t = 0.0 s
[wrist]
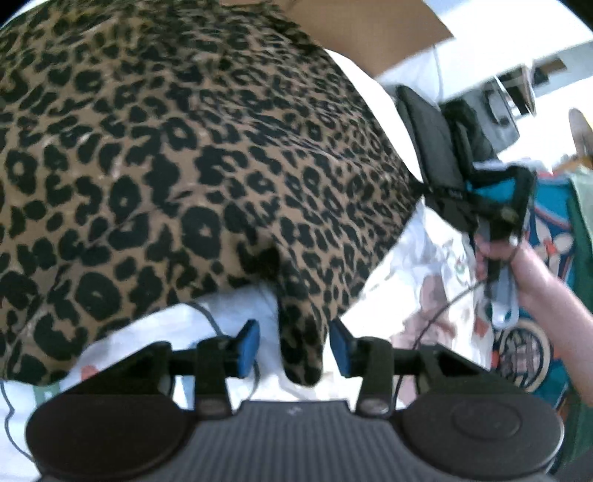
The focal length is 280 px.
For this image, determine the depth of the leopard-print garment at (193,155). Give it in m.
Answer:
About 0.140 metres
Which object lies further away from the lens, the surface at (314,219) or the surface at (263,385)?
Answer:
The surface at (314,219)
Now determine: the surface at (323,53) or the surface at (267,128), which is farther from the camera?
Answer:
The surface at (323,53)
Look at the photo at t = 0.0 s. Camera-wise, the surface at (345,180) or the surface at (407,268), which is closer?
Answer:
The surface at (345,180)
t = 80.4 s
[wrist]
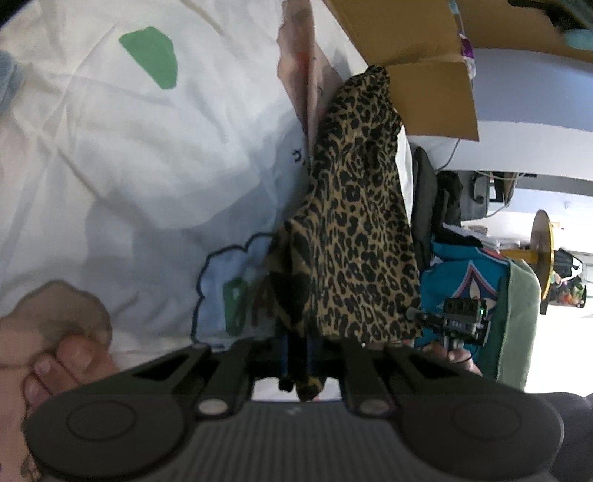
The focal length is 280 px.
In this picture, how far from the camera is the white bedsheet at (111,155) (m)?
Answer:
About 0.112 metres
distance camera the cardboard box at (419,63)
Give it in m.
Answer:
About 0.375 metres
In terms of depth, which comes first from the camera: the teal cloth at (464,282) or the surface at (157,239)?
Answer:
The surface at (157,239)
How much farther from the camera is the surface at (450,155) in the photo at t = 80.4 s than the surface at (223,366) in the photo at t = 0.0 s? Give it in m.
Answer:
0.537 metres
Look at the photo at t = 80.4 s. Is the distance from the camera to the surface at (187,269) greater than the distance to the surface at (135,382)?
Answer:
Yes
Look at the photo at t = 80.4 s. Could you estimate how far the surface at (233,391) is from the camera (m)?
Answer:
About 0.063 metres
